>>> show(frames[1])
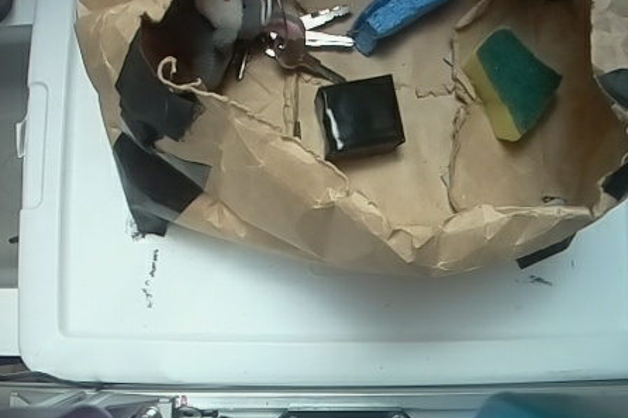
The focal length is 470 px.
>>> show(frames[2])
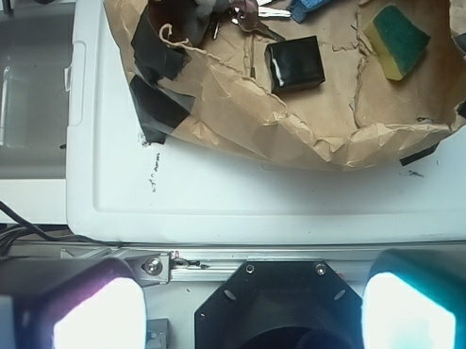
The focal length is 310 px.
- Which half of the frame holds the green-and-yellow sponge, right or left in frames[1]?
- Right
